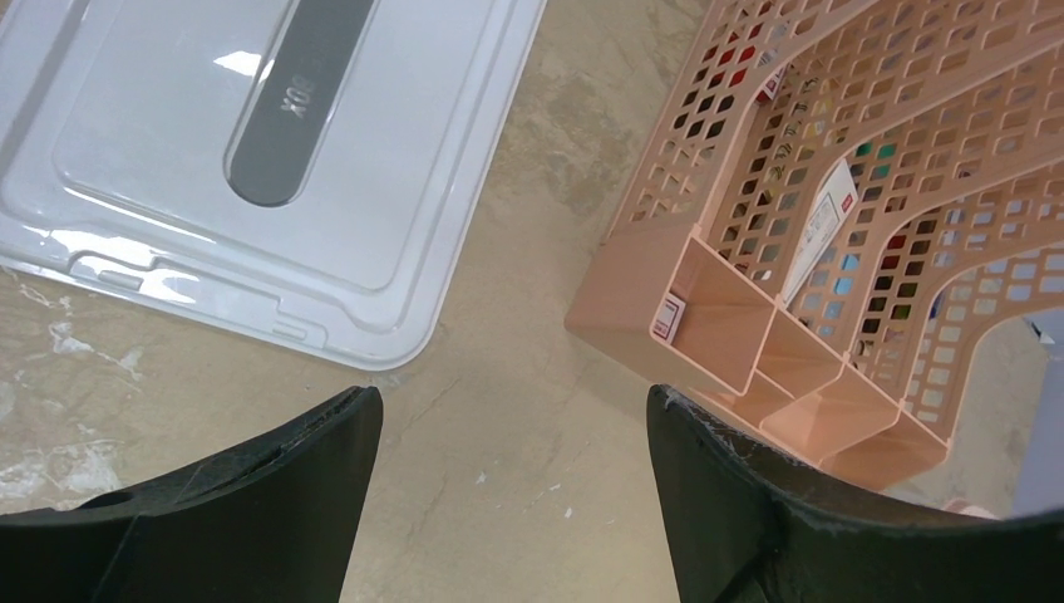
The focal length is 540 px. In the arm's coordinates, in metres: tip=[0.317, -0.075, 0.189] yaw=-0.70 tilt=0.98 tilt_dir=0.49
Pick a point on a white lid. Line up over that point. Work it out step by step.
White lid: at (149, 122)
Where the gripper would land: (378, 364)
Offset right in the picture ~ -0.104 m
Offset up in the picture ~ 0.111 m
Picture right, in the arm's axes = (cos(yaw), sin(yaw)) = (cos(-0.70), sin(-0.70)) = (0.765, -0.644)
Picture up, in the arm's axes = (-sin(yaw), cos(yaw)) = (0.644, 0.765)
Move = offset right * picture right + offset up * picture up = -0.104 * (0.765, -0.644) + 0.111 * (0.644, 0.765) = (-0.008, 0.152) m
Target = tip + move = (0.317, -0.075) + (-0.008, 0.152) = (0.309, 0.077) m
Distance to move = sqrt((-0.008)**2 + 0.152**2) = 0.152 m
Lined up to begin with (within 0.02 m)? 0.152 >= 0.02, so no
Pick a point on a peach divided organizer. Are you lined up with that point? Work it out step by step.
Peach divided organizer: at (826, 361)
Where the gripper would land: (378, 364)
Offset right in the picture ~ 0.288 m
Offset up in the picture ~ -0.002 m
Picture right, in the arm's axes = (cos(yaw), sin(yaw)) = (cos(-0.70), sin(-0.70)) = (0.765, -0.644)
Picture up, in the arm's axes = (-sin(yaw), cos(yaw)) = (0.644, 0.765)
Move = offset right * picture right + offset up * picture up = 0.288 * (0.765, -0.644) + (-0.002) * (0.644, 0.765) = (0.219, -0.187) m
Target = tip + move = (0.317, -0.075) + (0.219, -0.187) = (0.536, -0.262) m
Distance to move = sqrt(0.219**2 + (-0.187)**2) = 0.288 m
Lined up (within 0.02 m)? 0.288 >= 0.02, so no
